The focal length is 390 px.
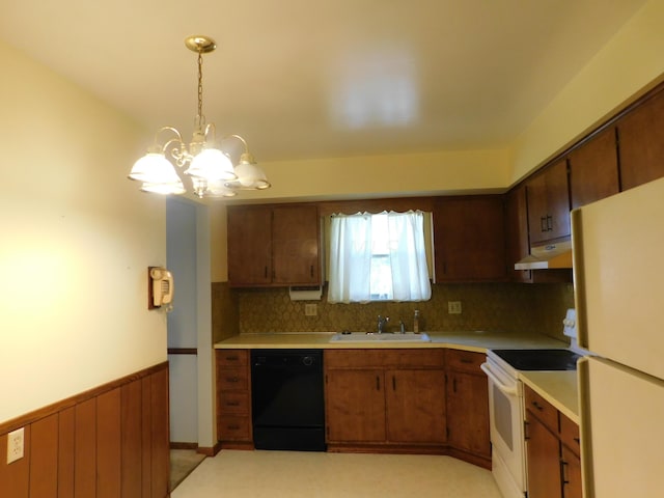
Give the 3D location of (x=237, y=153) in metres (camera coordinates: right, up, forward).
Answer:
(-0.74, 0.75, 3.08)

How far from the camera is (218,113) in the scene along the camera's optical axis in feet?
7.94

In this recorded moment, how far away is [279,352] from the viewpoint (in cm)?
348

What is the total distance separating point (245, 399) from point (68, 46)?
9.55 feet

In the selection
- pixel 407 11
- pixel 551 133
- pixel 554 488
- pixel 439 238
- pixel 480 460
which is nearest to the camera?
pixel 407 11

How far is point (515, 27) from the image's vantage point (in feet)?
5.39

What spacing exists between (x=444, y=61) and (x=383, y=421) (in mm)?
2794

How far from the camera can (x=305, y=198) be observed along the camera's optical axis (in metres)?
3.66

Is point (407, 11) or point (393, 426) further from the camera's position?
point (393, 426)

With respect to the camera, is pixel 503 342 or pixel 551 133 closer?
pixel 551 133

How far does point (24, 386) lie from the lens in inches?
65.7

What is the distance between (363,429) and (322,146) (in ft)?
7.87

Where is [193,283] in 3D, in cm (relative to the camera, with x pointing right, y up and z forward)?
(-127, -32, 362)

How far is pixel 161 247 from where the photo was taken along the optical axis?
2.69 m

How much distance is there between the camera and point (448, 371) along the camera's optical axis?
10.8ft

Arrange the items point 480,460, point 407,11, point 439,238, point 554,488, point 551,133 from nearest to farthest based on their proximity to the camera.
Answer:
point 407,11 < point 554,488 < point 551,133 < point 480,460 < point 439,238

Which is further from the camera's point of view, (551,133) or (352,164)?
(352,164)

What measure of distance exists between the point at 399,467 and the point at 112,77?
327cm

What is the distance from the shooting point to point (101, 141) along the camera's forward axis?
2180 millimetres

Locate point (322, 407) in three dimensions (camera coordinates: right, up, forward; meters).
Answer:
(-0.09, -1.38, 3.43)

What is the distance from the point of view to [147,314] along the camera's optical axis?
2.49 metres

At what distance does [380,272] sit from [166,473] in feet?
7.88

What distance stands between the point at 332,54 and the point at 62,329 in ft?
5.93
